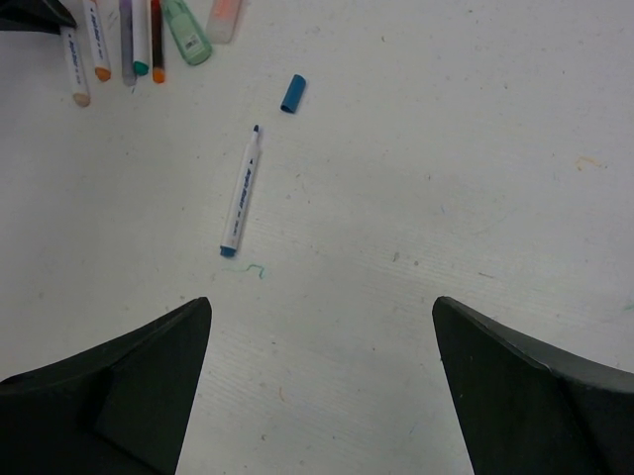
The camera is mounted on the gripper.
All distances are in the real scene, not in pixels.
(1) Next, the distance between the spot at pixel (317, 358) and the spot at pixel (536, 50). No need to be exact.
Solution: ~289mm
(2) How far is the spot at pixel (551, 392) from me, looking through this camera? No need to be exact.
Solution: ~73mm
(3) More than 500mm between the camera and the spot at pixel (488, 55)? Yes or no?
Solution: no
